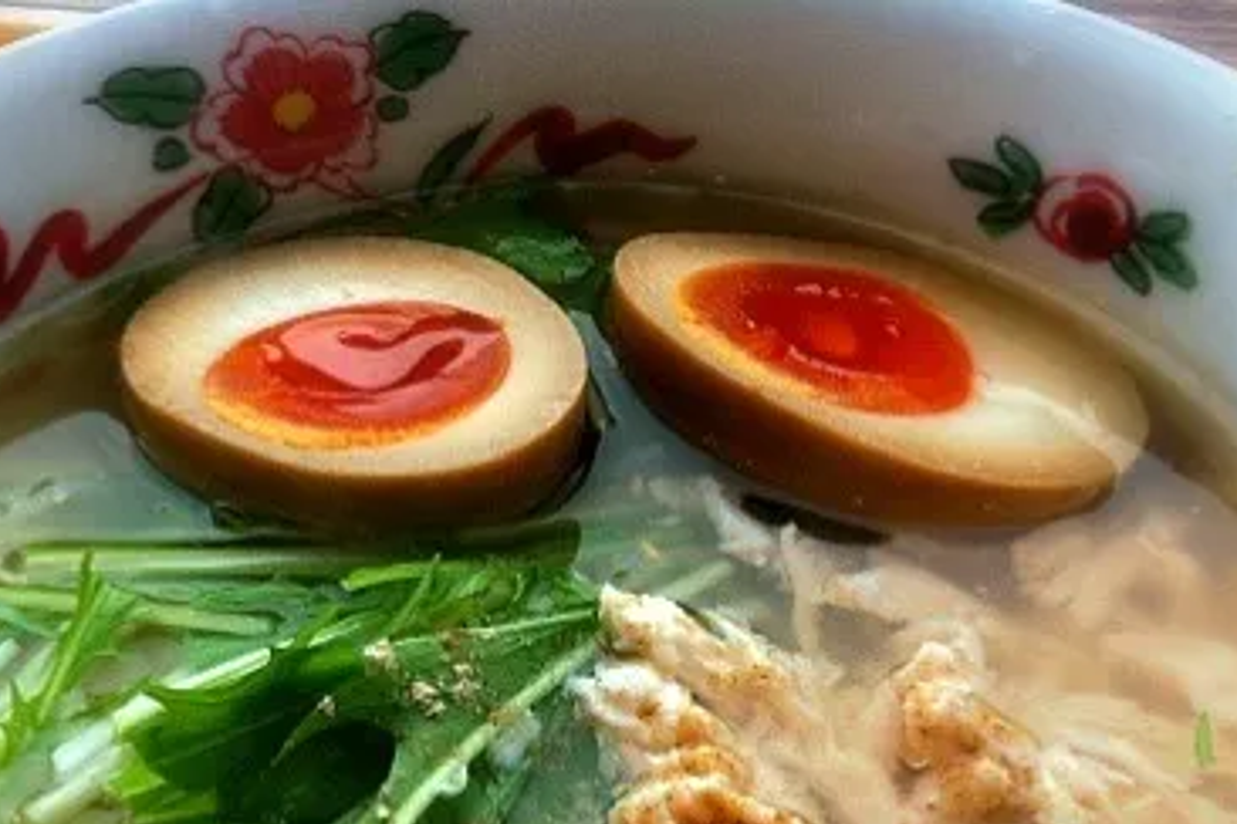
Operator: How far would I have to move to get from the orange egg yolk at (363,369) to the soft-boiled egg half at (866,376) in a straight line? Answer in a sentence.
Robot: The real-world distance between the orange egg yolk at (363,369) and the soft-boiled egg half at (866,376) is approximately 2.1 in.
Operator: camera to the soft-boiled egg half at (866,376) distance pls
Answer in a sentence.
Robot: From the viewpoint of this photo, the soft-boiled egg half at (866,376) is 13.4 in away.
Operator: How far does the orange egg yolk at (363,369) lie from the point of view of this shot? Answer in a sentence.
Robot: From where the picture was taken, the orange egg yolk at (363,369) is about 13.3 in away.
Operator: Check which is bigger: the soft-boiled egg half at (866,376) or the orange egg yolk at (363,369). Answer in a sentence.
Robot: Judging true size, the larger of the soft-boiled egg half at (866,376) and the orange egg yolk at (363,369) is the soft-boiled egg half.
